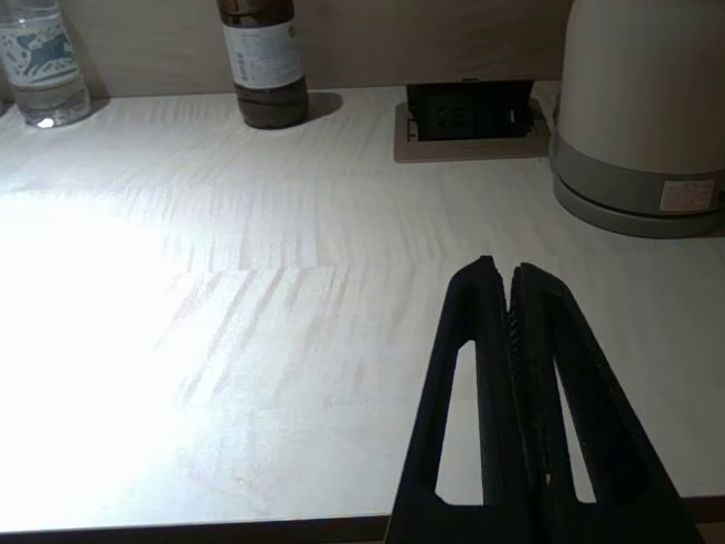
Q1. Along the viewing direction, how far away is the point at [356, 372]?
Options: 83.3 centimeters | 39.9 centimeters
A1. 39.9 centimeters

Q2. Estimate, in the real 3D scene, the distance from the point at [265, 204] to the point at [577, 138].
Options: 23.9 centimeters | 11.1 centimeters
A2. 23.9 centimeters

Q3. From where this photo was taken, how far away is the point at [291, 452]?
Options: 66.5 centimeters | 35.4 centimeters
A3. 35.4 centimeters

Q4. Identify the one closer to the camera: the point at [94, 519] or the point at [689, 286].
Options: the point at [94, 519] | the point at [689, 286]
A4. the point at [94, 519]

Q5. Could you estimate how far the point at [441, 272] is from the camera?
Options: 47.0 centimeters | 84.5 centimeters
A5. 47.0 centimeters

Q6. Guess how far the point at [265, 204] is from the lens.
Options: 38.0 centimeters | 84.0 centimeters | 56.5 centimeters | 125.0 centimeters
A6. 56.5 centimeters

